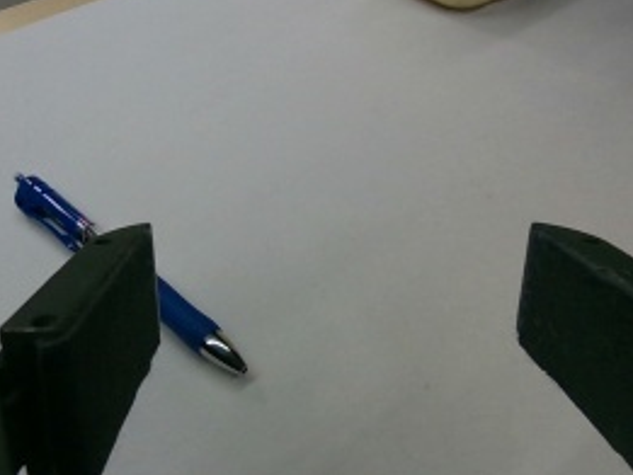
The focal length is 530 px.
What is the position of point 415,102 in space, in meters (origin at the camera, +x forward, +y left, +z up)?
(0.273, -0.051, 0.070)

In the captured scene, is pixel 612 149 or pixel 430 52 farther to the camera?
pixel 430 52

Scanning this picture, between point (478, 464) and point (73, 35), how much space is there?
1.129 feet

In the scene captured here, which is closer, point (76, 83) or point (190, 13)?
point (76, 83)

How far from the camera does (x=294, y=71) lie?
0.976ft

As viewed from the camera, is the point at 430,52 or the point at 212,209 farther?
the point at 430,52

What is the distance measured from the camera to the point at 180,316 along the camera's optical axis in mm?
180

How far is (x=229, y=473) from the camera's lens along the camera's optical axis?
0.155 metres

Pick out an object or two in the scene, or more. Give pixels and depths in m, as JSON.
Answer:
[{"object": "blue pen", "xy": [197, 328], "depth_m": 0.177}]

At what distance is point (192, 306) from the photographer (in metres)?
0.185

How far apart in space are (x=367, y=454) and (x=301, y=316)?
52 mm

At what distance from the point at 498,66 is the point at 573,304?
0.787 ft

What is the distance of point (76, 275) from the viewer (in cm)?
7.8

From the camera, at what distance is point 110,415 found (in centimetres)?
7.7

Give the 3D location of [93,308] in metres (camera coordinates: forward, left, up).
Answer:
(0.071, 0.031, -0.010)

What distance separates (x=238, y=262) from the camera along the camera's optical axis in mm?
207

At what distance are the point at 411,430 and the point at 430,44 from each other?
231 mm

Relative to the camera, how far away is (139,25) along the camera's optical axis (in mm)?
345
